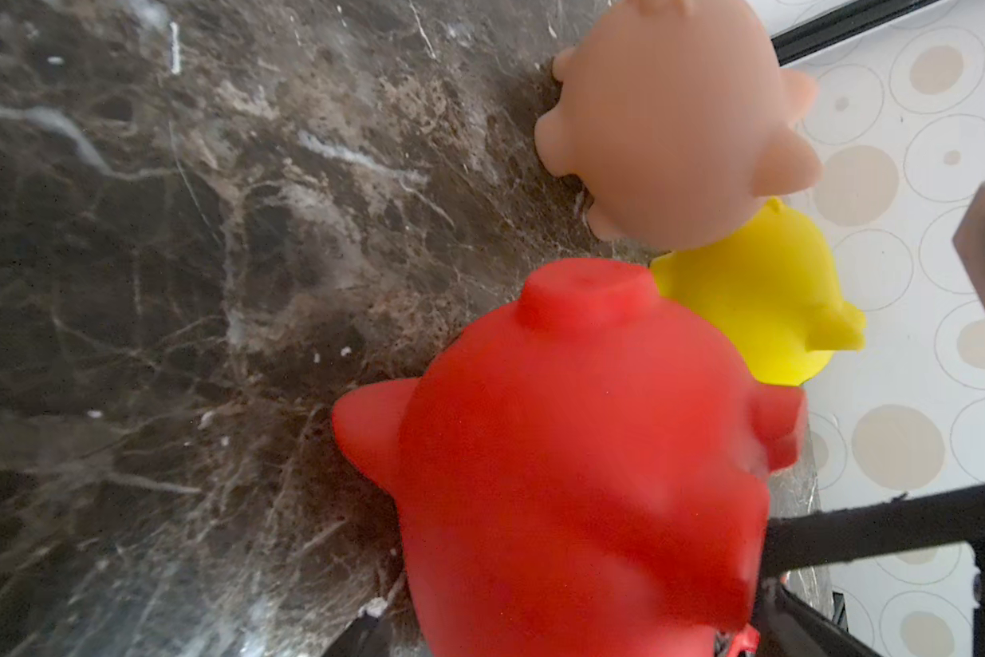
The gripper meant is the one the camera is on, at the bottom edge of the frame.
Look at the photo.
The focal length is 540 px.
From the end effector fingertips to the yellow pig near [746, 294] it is 24.3 cm.
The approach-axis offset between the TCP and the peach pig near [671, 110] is 17.4 cm.
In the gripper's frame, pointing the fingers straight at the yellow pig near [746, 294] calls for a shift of 10.1 cm right and 2.7 cm down.
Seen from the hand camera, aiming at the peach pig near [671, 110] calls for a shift up.
